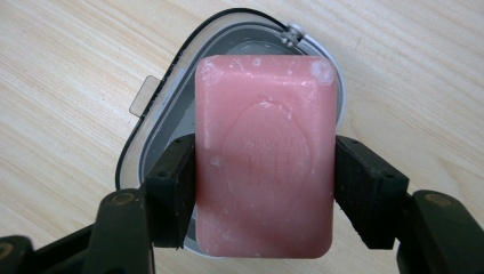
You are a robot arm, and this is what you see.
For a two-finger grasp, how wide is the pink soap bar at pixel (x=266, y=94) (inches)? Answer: I'd estimate 1.9 in.
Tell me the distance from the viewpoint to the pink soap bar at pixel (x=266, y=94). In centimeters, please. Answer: Its depth is about 8.2 cm.
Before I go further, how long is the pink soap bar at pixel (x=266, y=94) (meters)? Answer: About 0.070 m, I think.
